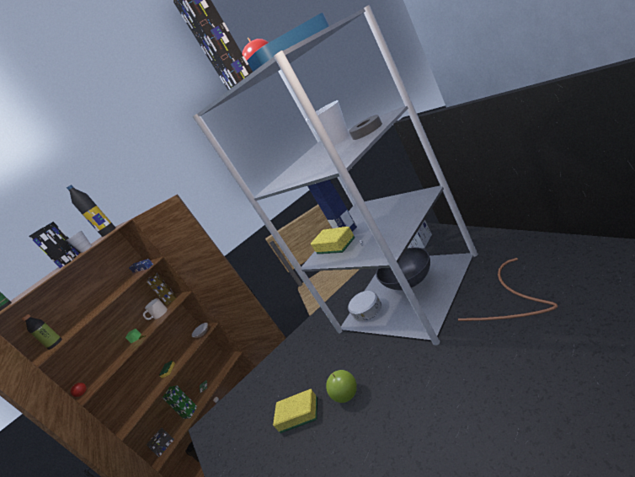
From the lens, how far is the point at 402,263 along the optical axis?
3.438ft

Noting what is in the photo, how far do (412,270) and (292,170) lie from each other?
43.6 centimetres

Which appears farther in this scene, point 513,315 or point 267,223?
point 267,223

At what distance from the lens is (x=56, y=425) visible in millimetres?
1391

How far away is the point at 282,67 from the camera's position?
555 mm

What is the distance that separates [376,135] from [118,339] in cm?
200.6

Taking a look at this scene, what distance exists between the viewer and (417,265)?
3.347ft

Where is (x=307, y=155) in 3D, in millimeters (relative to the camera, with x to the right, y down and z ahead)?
(-24, -206, 915)

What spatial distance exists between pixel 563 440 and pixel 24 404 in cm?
161.6

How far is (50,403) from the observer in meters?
1.473

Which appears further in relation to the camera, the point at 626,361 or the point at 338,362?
the point at 338,362

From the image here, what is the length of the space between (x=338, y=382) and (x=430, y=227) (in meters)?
0.622

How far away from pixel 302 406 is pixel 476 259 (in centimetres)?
55.0

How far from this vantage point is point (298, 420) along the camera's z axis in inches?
30.70

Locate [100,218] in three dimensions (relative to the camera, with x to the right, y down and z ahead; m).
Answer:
(-1.186, -0.109, 2.007)

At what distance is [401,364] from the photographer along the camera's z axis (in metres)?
0.787

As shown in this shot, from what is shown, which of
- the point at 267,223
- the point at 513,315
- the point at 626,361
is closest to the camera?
the point at 626,361

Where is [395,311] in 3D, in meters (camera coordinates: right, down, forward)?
(0.195, 0.182, 0.926)

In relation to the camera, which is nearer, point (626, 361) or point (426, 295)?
point (626, 361)

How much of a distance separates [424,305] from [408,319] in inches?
2.11

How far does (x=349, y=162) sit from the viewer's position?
66.0 centimetres

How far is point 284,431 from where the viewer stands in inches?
31.36

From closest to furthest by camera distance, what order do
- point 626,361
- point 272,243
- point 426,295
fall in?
point 626,361 < point 426,295 < point 272,243
